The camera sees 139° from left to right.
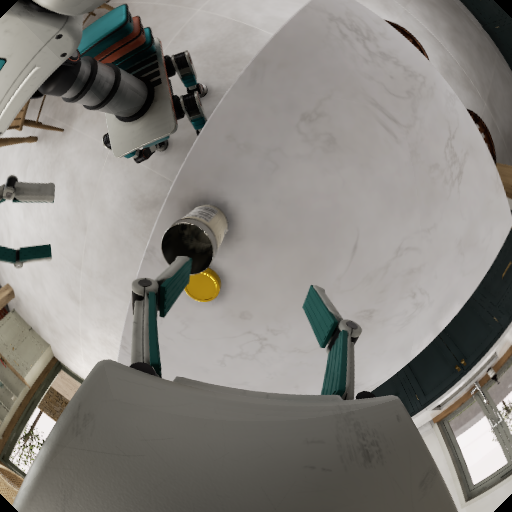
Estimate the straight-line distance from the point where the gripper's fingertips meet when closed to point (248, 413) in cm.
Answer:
13.0

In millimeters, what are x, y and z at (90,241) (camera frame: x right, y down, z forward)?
(-1405, -123, 1401)

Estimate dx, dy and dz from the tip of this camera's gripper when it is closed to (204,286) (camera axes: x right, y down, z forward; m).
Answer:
(-0.102, 0.035, 0.258)

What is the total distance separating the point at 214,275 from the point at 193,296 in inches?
2.88

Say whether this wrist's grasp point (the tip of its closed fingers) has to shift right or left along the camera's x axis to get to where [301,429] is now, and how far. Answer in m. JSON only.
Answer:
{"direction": "right", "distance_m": 0.016}

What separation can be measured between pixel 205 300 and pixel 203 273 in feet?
0.220

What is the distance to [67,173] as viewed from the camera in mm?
1154

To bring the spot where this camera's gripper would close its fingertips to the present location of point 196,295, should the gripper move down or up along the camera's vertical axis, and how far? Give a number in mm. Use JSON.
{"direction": "down", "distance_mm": 57}

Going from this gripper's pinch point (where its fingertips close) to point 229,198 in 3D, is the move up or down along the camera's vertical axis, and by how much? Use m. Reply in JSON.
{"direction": "up", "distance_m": 0.133}

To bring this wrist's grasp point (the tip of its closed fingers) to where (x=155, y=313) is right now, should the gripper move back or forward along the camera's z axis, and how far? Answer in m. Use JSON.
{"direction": "back", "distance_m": 0.075}

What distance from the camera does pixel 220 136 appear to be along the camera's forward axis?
1.064 feet

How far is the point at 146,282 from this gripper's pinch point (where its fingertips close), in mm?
83

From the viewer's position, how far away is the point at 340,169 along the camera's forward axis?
34.2 centimetres

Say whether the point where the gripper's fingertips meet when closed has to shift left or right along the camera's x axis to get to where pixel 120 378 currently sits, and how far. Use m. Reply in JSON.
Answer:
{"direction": "left", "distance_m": 0.028}

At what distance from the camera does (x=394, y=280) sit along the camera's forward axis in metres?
0.435

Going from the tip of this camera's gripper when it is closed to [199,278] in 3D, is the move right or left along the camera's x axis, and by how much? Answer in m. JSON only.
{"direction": "left", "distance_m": 0.111}

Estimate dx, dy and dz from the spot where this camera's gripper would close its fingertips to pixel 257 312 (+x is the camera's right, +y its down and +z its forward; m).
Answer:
(0.009, 0.102, 0.304)

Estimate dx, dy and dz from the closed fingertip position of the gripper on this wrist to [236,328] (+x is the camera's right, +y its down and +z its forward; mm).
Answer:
(-43, 150, 327)

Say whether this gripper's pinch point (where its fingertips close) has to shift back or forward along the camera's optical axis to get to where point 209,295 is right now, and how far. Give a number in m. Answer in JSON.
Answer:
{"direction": "forward", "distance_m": 0.267}

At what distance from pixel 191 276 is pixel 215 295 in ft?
0.213
